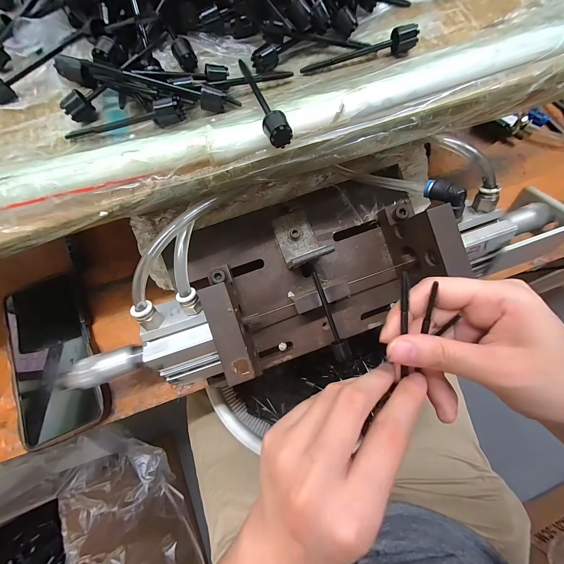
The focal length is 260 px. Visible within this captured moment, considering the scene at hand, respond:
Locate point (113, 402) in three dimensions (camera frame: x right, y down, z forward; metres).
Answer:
(-0.170, 0.123, 0.261)

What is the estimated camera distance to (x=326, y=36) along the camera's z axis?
7.93 inches

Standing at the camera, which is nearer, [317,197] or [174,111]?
[174,111]

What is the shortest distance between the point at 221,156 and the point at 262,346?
0.545 feet

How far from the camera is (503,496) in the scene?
323mm

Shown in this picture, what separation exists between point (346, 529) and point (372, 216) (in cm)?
23.3

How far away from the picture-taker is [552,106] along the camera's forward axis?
348mm

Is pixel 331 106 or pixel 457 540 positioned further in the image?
pixel 457 540

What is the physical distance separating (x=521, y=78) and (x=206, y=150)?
8.91 inches

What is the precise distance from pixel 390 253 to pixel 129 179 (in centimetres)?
22.8

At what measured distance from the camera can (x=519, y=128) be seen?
32.7 centimetres

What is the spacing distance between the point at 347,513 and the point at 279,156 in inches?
7.80

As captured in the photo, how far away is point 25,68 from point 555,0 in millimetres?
416

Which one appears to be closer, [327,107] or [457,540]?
[327,107]

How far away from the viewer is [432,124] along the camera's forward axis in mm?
191

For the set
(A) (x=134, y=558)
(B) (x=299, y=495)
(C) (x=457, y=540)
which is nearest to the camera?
(B) (x=299, y=495)

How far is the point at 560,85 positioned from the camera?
0.19 m

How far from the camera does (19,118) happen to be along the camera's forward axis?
0.19 metres

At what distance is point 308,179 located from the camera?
0.880 feet

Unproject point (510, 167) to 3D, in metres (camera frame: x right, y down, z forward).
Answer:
(0.296, -0.148, 0.333)

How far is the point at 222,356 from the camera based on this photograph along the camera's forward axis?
0.581 feet

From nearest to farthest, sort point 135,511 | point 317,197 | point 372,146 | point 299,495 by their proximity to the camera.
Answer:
1. point 299,495
2. point 372,146
3. point 317,197
4. point 135,511

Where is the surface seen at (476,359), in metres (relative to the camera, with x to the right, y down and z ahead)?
(0.103, 0.041, 0.136)
